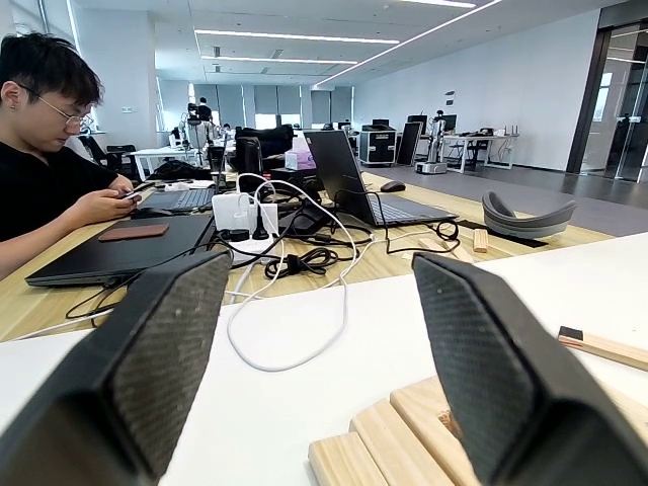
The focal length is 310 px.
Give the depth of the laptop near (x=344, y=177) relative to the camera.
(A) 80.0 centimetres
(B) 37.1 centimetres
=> A
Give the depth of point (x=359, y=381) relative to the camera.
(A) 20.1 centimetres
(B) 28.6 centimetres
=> B
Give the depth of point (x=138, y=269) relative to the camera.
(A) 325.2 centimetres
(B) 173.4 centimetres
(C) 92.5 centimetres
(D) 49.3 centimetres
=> D
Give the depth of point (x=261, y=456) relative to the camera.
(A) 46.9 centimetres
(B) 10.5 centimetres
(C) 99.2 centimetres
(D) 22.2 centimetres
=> D
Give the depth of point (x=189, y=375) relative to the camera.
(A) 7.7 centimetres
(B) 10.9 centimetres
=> A
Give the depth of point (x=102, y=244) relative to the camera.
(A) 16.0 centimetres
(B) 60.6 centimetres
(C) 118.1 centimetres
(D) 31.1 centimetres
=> B
